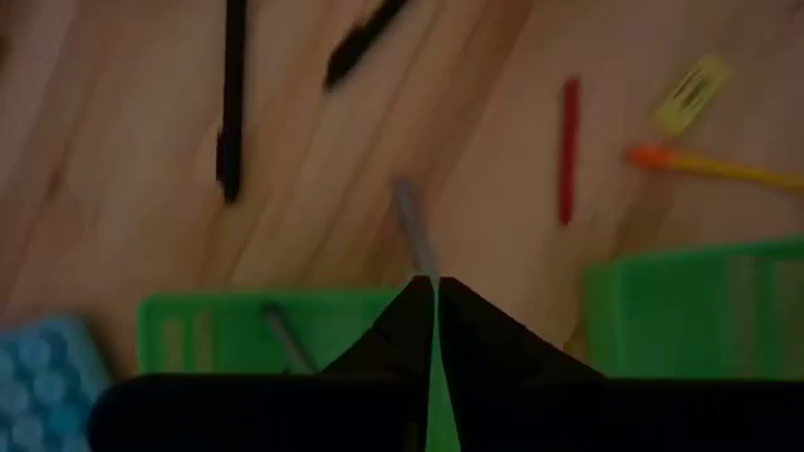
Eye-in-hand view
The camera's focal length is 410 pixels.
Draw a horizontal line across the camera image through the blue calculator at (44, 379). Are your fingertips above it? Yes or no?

Yes

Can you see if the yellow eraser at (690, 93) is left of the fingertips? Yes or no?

No

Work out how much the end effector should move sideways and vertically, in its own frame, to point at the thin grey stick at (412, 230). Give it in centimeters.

Left by 0.6 centimeters, then down by 2.9 centimeters

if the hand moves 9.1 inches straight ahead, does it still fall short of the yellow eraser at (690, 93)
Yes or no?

No

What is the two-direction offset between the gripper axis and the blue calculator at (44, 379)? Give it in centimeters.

Left by 20.2 centimeters, then down by 9.3 centimeters

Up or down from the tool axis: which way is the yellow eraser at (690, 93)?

Up

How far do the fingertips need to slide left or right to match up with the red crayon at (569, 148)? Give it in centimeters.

Right by 8.9 centimeters

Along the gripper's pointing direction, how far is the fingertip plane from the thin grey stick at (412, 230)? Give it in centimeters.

13.5 centimeters

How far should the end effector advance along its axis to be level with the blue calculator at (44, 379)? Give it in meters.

0.077 meters

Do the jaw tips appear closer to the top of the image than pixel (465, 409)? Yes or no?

Yes

